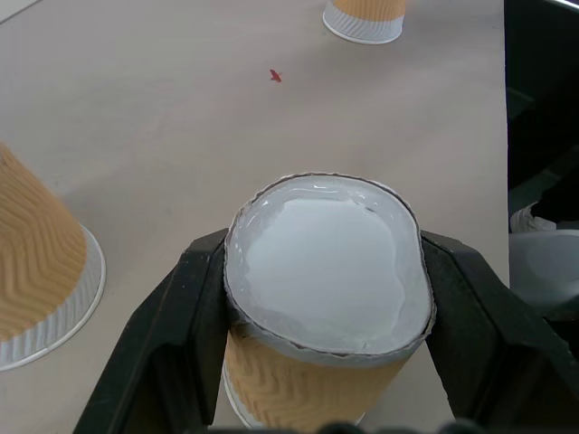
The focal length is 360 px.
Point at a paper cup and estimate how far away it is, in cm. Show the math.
Position in the image: (327, 279)
Edge pixels: (230, 302), (432, 302)
Span in the image = 432 - 230 = 202 px
Physical span ≈ 4.4 cm
Distance from the camera = focal length × physical span / span in the image = 360 × 4.4 / 202 = 7.8 cm
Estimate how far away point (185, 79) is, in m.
0.249
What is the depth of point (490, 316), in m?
0.062
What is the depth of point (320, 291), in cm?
7.8
